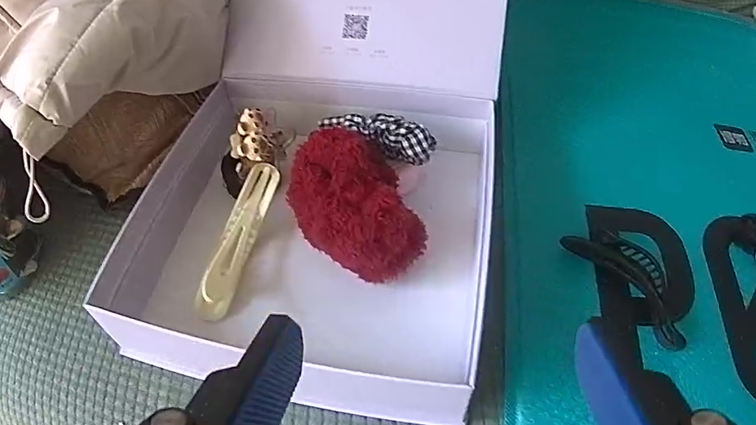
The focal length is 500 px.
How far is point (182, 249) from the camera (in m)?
0.323
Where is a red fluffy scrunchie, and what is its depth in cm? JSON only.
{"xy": [358, 214], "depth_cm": 29.5}
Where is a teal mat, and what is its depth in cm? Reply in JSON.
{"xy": [651, 83], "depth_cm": 49.5}
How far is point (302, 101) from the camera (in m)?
0.384
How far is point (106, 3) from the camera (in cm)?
25.7
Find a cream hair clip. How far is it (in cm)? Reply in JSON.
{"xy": [236, 246], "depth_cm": 31.0}
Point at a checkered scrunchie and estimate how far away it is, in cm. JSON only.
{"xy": [391, 136], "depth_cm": 34.2}
